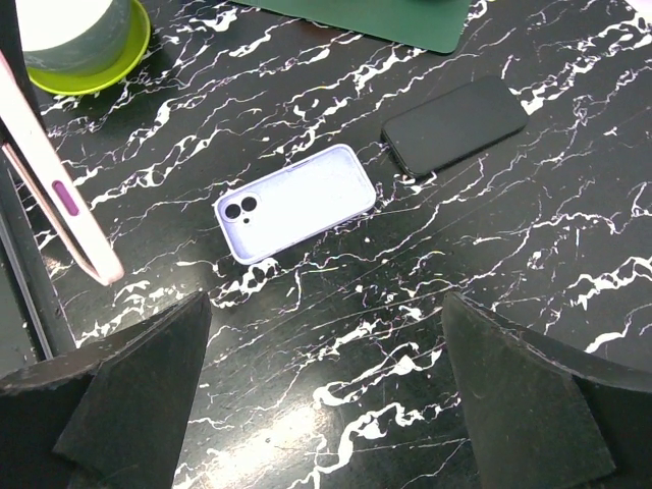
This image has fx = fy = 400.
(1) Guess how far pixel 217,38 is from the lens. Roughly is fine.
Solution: 47 cm
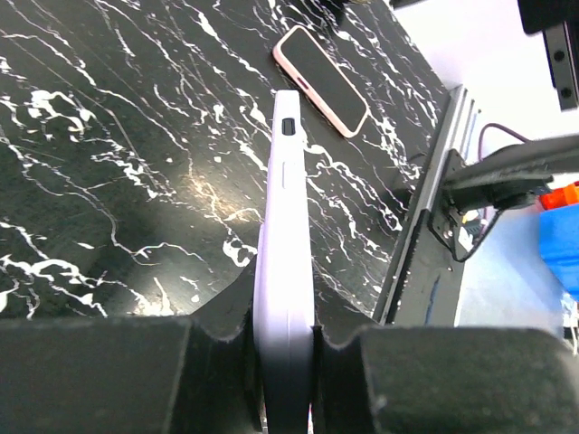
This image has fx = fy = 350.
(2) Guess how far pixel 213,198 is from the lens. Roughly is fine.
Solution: 34 cm
